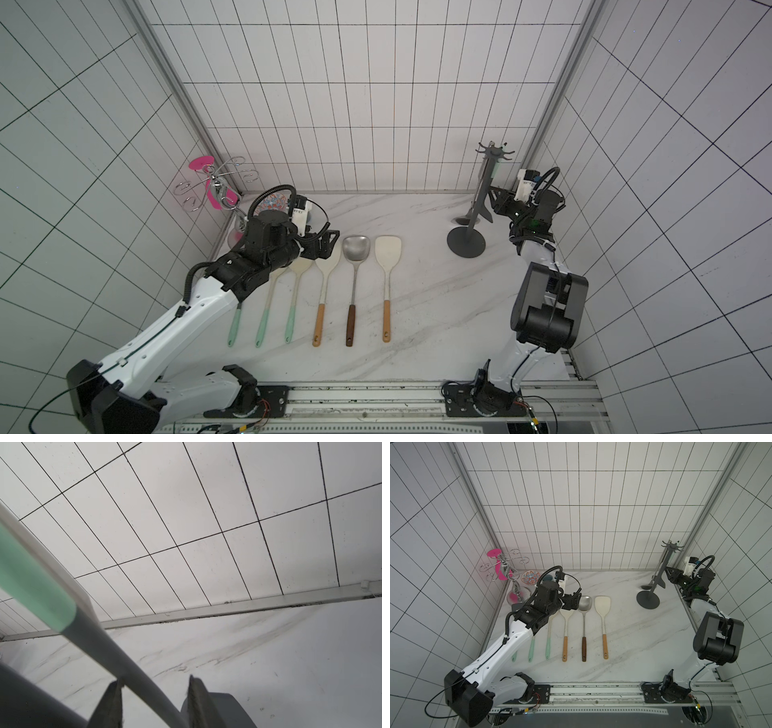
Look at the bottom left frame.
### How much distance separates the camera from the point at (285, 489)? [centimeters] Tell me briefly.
In this image, the depth of the point at (285, 489) is roughly 29.6 cm.

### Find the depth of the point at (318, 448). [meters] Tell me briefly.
Seen from the camera, the point at (318, 448) lies at a depth of 0.262 m.

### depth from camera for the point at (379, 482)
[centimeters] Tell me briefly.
In camera coordinates, the point at (379, 482) has a depth of 28.0 cm.

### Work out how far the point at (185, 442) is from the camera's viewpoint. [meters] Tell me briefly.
Seen from the camera, the point at (185, 442) lies at a depth of 0.268 m.

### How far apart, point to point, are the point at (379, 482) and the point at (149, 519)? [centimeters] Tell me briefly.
The point at (379, 482) and the point at (149, 519) are 27.9 cm apart.

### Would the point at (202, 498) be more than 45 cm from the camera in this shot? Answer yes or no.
no

